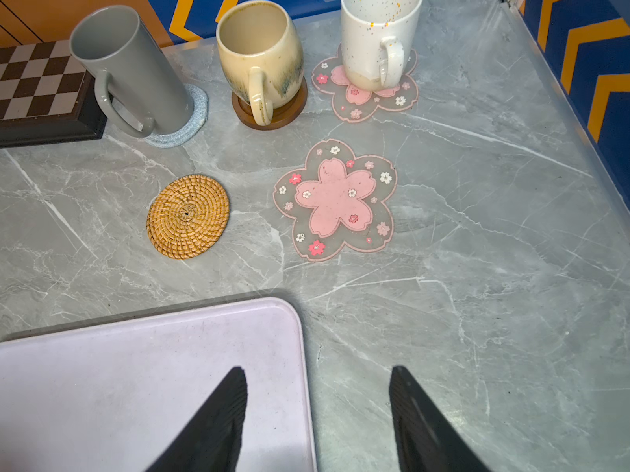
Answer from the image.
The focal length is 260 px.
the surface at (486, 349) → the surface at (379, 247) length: 0.140 meters
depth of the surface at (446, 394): 0.255 meters
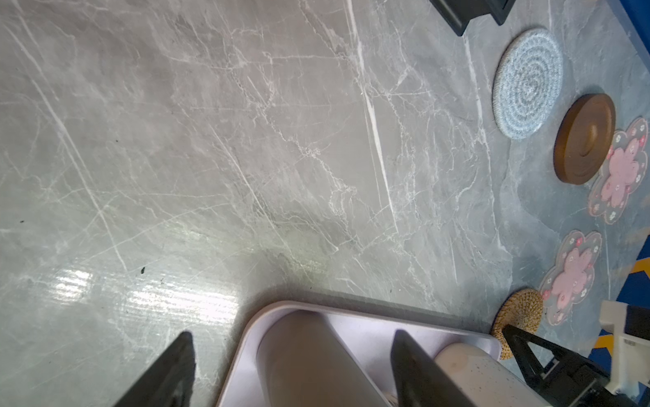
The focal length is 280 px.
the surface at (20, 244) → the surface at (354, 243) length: 0.242 meters
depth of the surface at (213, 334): 0.223 meters
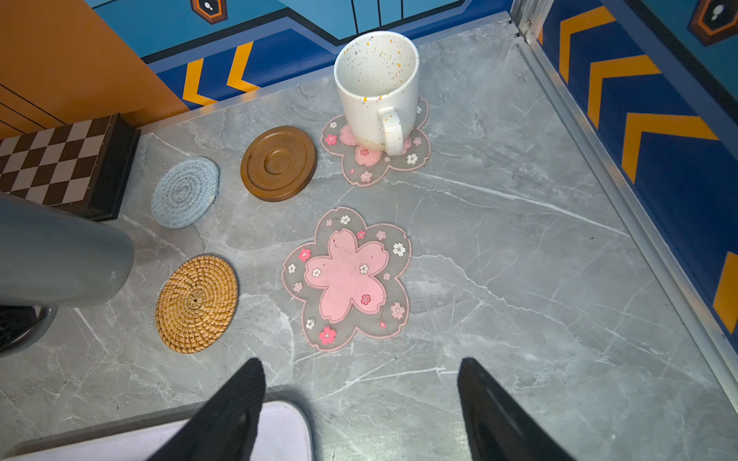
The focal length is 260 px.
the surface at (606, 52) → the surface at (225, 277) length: 0.539 meters
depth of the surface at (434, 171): 0.326 meters
